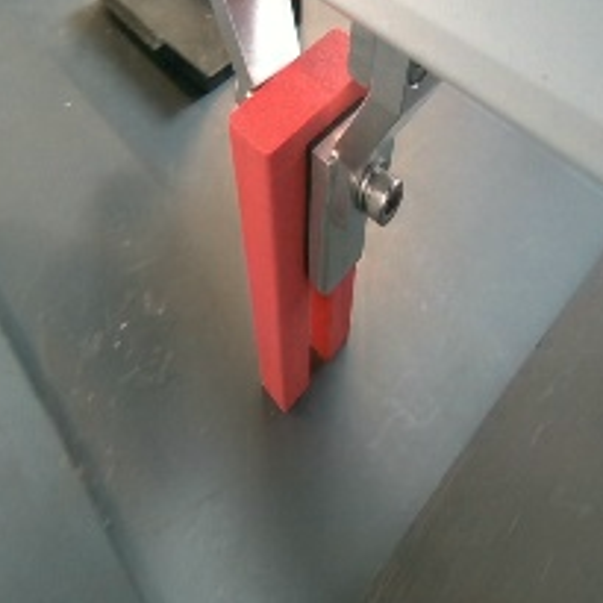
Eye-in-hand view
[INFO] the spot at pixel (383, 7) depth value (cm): 8
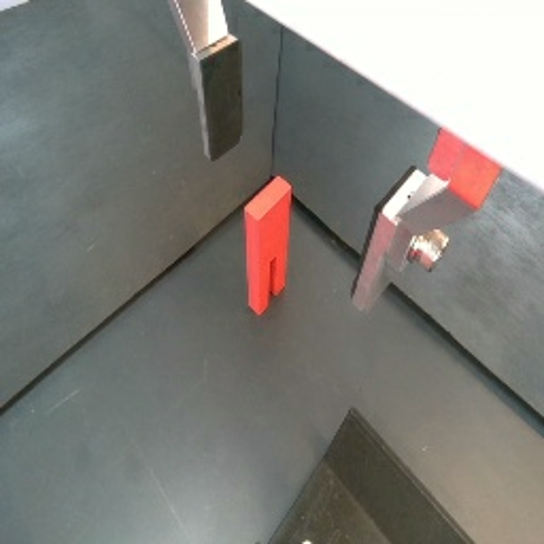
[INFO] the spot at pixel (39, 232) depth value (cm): 29
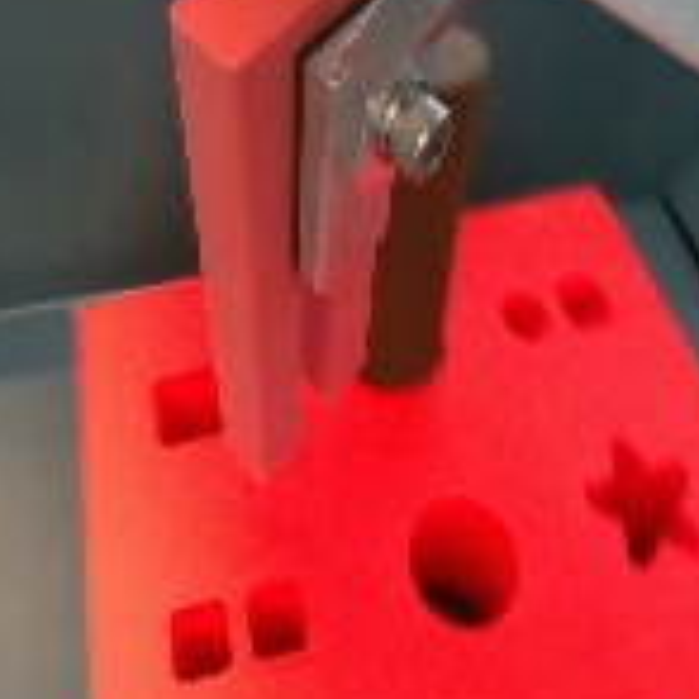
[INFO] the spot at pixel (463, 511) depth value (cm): 26
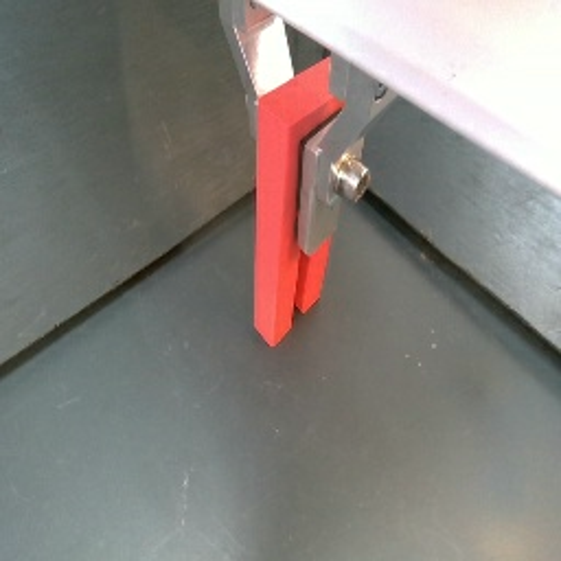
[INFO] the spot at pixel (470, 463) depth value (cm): 16
